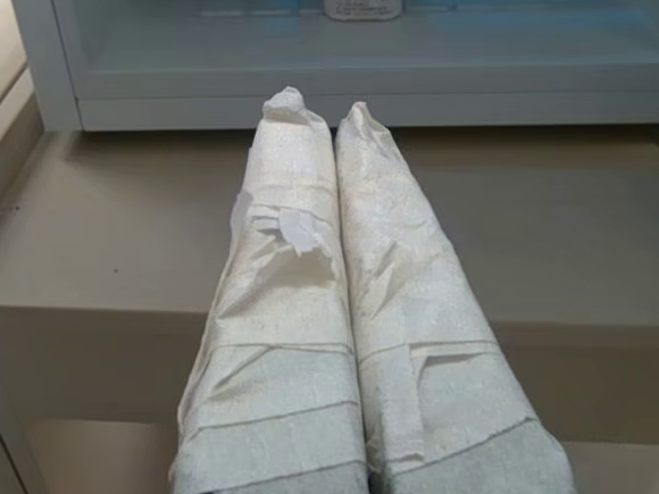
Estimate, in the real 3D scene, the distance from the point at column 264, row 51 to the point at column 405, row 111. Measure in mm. 85 millimetres.
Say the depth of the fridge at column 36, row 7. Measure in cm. 36.3 centimetres.
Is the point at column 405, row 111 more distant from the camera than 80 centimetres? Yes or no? No.
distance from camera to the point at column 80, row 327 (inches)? 13.5 inches.
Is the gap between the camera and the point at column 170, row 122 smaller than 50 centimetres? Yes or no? Yes.
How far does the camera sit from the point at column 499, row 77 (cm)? 39.8 centimetres.
